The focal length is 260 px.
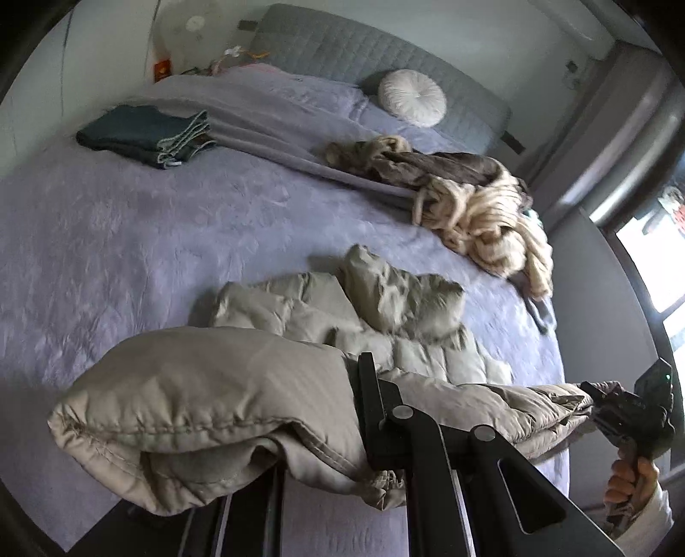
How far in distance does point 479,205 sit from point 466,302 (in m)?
0.25

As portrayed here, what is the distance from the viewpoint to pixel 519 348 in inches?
21.09

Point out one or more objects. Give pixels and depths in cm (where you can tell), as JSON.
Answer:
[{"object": "grey headboard", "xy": [343, 47]}, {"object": "round white cushion", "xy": [412, 97], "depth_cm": 102.2}, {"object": "lilac bed", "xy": [129, 240], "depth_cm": 31.0}, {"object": "folded dark garment", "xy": [146, 135], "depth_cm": 40.2}, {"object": "beige puffer jacket", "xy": [385, 300], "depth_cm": 40.0}]

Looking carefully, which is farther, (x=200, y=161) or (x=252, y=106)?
(x=252, y=106)

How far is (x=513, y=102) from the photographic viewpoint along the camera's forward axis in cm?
107.6

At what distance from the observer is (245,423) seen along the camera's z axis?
0.235 ft

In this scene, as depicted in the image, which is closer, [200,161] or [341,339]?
[341,339]

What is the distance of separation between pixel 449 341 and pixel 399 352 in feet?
0.36

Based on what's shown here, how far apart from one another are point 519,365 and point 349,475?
0.61 metres

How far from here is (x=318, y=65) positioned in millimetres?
1021

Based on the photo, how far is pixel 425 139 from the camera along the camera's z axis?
111.7 cm

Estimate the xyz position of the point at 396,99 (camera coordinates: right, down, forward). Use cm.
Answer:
(25.7, -92.6, 100.9)

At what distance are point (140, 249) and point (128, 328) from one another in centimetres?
13.0

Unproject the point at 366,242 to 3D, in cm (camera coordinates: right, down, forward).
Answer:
(4.7, -10.0, 54.0)

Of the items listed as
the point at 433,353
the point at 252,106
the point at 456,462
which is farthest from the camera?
the point at 252,106

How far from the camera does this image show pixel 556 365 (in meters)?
0.56

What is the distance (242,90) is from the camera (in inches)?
28.30

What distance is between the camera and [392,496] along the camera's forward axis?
3.17 inches
